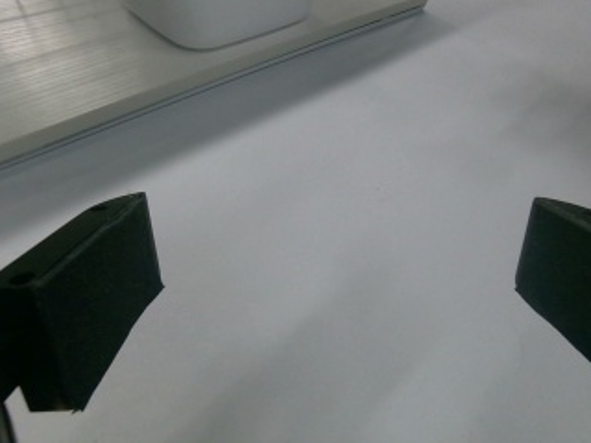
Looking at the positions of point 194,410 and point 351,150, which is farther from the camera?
point 351,150

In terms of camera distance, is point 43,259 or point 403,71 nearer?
point 43,259

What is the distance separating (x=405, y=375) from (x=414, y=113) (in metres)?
0.18

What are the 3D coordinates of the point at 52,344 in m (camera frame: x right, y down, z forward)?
(-0.038, 0.019, 0.064)

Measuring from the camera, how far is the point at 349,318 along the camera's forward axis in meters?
0.17

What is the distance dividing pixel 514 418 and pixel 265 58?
0.25m

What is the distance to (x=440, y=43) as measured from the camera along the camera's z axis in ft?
1.08

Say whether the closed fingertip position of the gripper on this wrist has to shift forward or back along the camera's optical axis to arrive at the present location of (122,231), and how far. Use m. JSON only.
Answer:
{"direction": "back", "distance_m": 0.025}

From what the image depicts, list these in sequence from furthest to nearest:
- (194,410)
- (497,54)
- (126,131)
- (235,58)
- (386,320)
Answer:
(497,54)
(235,58)
(126,131)
(386,320)
(194,410)

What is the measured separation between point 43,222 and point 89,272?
139 millimetres

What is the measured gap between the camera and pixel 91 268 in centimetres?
7.3

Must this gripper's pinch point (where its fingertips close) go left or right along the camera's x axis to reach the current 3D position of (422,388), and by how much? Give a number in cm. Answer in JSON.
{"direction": "right", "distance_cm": 4.0}

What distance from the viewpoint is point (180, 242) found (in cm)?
18.6

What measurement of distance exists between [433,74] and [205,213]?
209 millimetres

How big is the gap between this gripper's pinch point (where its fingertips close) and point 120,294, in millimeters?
54

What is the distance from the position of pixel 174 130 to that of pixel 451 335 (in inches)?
7.16

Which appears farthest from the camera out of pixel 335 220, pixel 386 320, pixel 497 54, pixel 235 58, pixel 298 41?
pixel 497 54

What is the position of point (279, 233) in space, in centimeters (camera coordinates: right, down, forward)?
(-0.7, 0.6, 19.3)

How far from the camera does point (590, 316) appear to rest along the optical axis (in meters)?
0.08

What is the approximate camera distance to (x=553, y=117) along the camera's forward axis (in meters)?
0.28

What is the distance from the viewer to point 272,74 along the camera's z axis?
0.912 feet

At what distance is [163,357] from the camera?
152 mm

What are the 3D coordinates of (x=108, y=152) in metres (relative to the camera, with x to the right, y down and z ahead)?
(-0.100, -0.037, 0.218)

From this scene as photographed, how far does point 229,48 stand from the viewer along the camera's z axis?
0.857 feet

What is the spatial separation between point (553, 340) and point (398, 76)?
20.4cm

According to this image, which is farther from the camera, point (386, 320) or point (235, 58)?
point (235, 58)

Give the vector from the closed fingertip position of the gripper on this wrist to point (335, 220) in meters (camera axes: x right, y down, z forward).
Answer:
(0.011, 0.004, 0.093)
